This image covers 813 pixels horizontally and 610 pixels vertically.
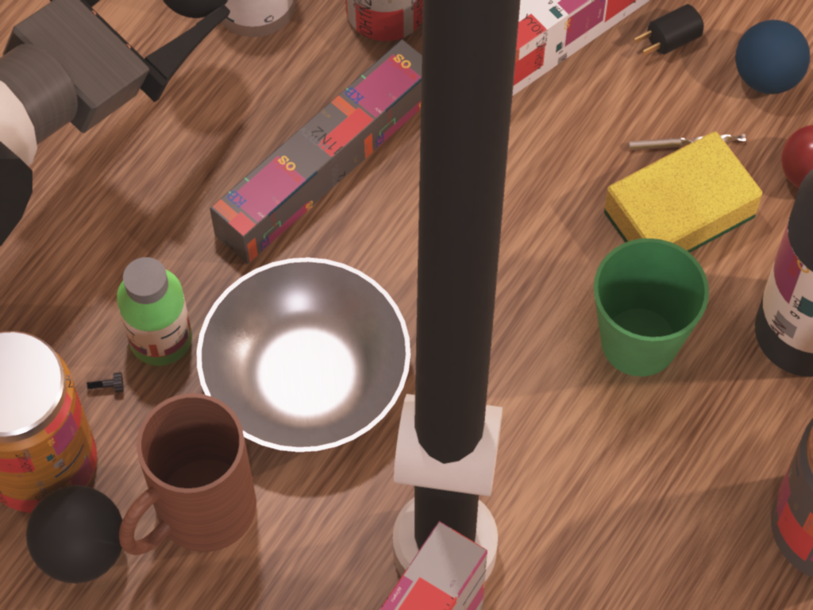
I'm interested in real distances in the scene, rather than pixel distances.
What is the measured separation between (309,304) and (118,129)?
0.218m

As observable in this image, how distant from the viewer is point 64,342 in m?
1.509

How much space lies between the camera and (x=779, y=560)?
56.39 inches

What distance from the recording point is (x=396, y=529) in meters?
1.409

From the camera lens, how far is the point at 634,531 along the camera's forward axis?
1.442 m

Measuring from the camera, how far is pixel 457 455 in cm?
122.7

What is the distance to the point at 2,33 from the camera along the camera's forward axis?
1.628 metres

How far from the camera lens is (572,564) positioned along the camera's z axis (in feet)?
4.698

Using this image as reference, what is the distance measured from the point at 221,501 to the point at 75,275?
0.849ft

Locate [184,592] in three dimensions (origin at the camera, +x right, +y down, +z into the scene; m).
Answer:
(-0.153, 0.198, 1.424)

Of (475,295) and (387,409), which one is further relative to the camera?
(387,409)

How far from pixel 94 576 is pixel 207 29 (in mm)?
397

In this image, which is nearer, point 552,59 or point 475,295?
point 475,295

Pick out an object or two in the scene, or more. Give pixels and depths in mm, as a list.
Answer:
- ball (75, 534): 1375 mm

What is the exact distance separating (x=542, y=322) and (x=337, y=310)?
151mm

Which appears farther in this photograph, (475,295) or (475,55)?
(475,295)

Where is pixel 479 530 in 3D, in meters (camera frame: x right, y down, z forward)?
(0.050, 0.154, 1.406)

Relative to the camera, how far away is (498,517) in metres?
1.447
